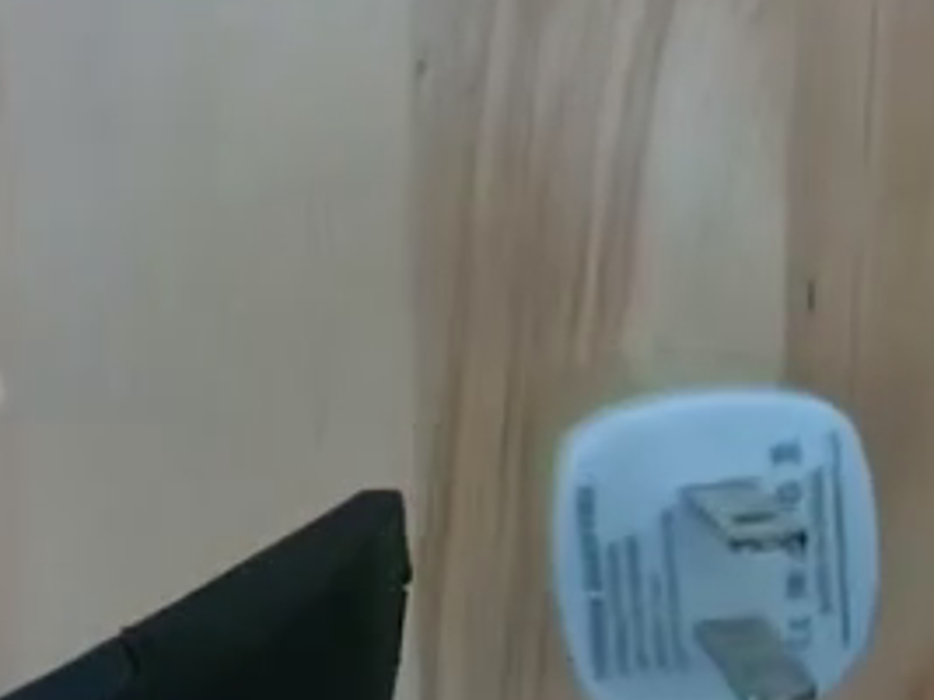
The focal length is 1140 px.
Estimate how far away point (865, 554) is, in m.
0.106
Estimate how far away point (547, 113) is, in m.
0.129
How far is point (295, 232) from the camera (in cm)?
12.6
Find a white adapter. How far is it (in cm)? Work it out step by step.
Location: (715, 554)
Edges: (554, 556), (876, 556)
Span in the image = 876 - 554 = 322 px
Actual span ≈ 3.0 cm
Depth = focal length × actual span / span in the image = 1140 × 3.0 / 322 = 10.6 cm
